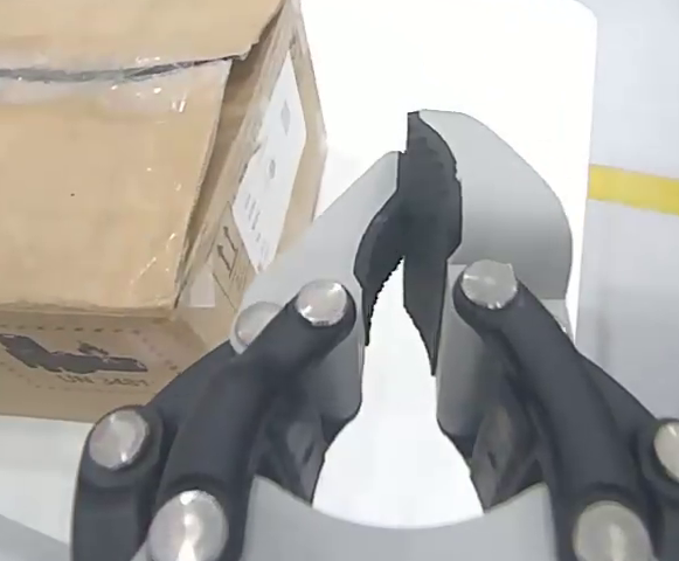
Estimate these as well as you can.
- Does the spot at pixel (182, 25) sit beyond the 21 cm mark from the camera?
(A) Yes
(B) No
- (A) Yes
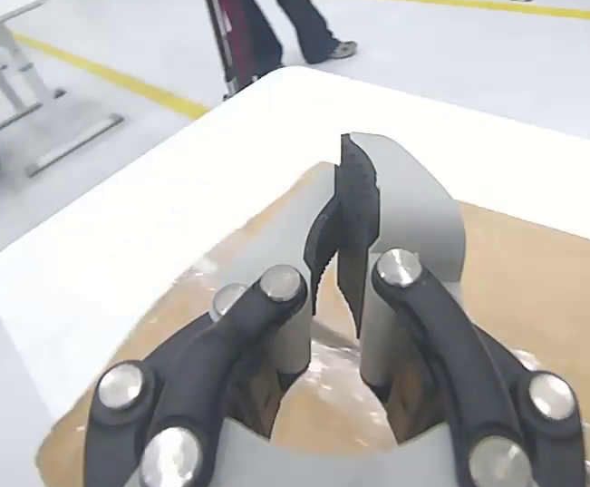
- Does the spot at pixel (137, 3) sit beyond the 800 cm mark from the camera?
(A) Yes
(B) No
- (B) No
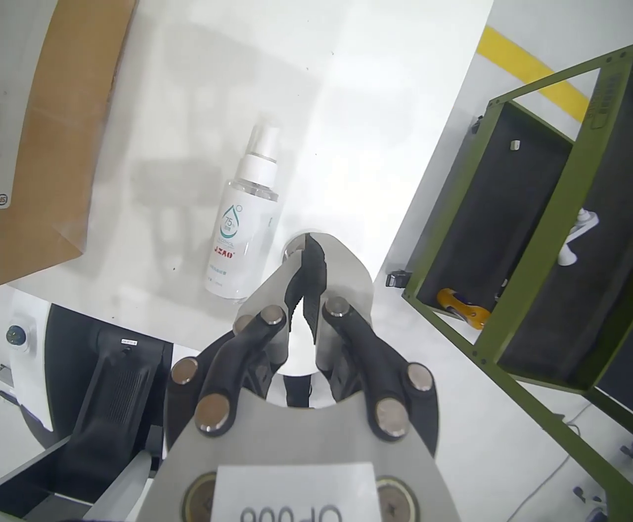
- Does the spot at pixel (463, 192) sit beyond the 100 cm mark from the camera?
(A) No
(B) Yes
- (A) No
